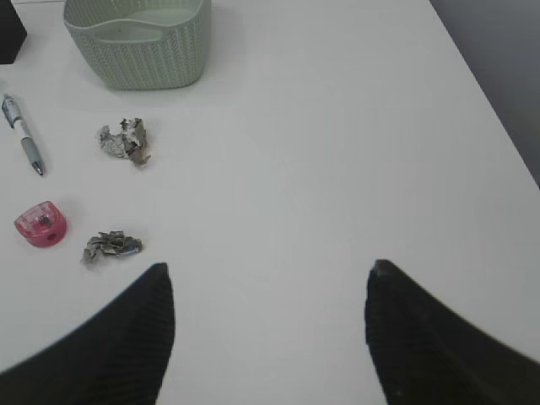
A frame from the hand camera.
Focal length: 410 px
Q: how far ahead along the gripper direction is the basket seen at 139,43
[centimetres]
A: 36.6 centimetres
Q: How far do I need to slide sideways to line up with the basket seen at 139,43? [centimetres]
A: left by 12.8 centimetres
